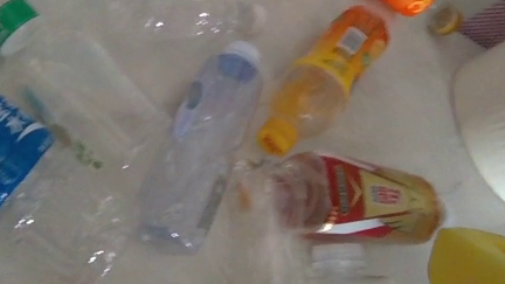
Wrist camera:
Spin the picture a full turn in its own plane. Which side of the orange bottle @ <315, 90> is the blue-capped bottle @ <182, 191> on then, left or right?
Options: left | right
left
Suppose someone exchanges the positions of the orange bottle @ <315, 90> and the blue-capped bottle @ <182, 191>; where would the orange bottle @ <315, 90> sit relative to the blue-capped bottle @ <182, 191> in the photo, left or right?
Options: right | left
left
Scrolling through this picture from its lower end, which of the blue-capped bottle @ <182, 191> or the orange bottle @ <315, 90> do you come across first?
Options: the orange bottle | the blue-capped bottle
the blue-capped bottle
